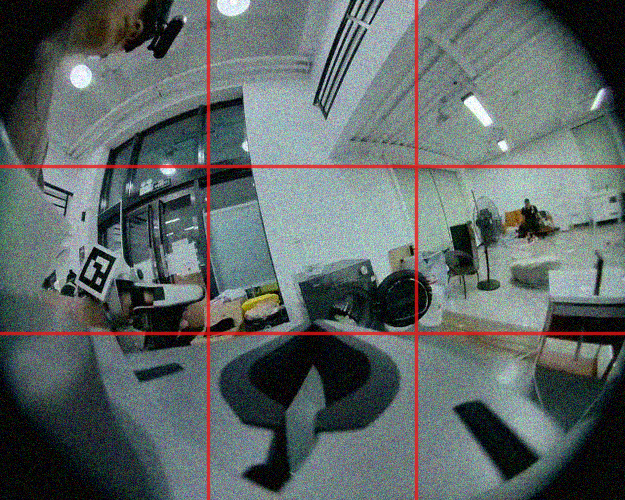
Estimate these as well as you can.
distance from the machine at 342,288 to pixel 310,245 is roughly 0.96 m
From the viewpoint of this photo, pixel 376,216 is 2.16 m away.
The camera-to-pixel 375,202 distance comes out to 2.17 m.
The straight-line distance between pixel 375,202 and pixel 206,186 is 2.77 m.
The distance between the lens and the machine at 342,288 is 1.02 m.
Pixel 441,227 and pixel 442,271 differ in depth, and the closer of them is pixel 442,271.
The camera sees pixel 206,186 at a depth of 2.01 m.
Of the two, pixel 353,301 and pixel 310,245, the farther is pixel 310,245.
